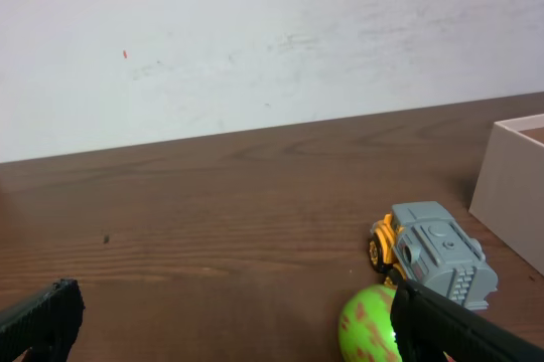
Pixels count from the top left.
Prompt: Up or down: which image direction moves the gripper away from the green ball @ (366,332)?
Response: up

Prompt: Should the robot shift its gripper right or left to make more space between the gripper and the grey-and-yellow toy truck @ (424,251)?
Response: left

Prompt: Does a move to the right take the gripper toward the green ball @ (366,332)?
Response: yep

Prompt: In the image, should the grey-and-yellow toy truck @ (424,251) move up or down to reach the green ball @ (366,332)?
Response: down

